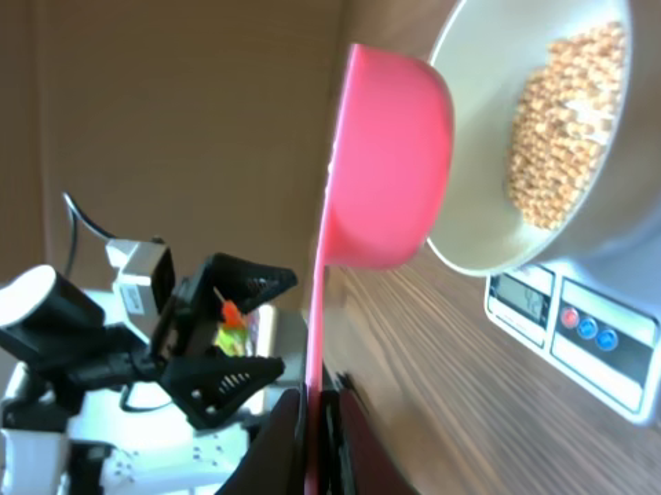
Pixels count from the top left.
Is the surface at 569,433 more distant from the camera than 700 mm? No
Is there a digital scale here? Yes, under the bowl.
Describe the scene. A pink scoop extends from the bottom of the view toward a pale bowl of small tan grains or beans, which sits on a digital scale on a wood-grain table. On the left is a black and white robot arm with a black gripper, with some orange and yellow-green items near it. A plain brown surface fills the background.
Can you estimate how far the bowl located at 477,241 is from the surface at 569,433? About 143 mm
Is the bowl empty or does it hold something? It is partly filled with small tan grains or beans.
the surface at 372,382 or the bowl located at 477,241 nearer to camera The bowl located at 477,241
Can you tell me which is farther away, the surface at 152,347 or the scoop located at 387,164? The surface at 152,347
